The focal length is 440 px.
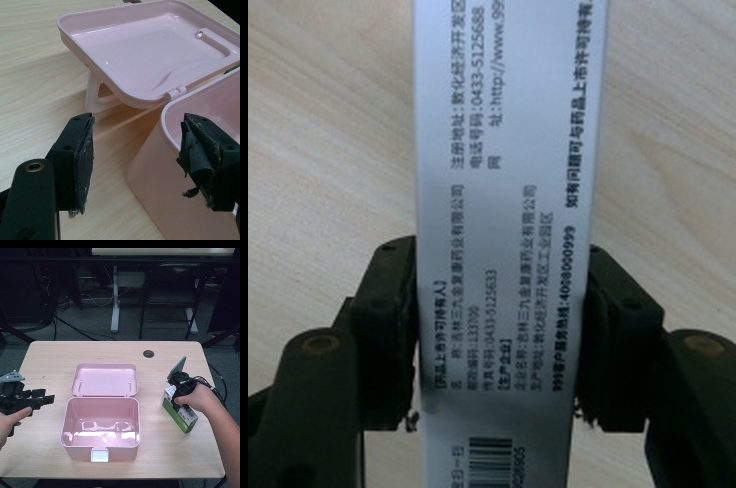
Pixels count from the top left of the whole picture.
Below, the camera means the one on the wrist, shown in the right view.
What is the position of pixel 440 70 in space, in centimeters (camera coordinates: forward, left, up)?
(7.0, 0.8, 2.8)

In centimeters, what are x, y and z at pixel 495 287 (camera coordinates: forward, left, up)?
(8.0, 0.0, -0.8)

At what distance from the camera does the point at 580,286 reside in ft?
0.266

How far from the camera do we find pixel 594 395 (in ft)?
0.268

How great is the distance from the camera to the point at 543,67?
7.1 centimetres

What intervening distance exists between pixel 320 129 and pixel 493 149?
10.5cm

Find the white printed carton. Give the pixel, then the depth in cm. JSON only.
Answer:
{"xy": [505, 153], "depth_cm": 7.4}

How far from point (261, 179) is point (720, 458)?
0.160 metres

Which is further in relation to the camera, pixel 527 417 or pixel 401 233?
pixel 401 233

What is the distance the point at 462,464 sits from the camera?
9.1cm

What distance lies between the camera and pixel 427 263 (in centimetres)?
7.9

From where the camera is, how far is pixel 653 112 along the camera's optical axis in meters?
0.164

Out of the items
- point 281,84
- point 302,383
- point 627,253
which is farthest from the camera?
point 627,253

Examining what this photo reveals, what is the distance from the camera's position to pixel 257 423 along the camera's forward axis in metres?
0.063

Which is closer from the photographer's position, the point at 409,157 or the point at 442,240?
the point at 442,240

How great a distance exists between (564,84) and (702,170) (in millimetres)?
119

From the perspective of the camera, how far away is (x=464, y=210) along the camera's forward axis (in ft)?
0.251

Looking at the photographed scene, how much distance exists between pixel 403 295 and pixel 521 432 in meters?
0.037
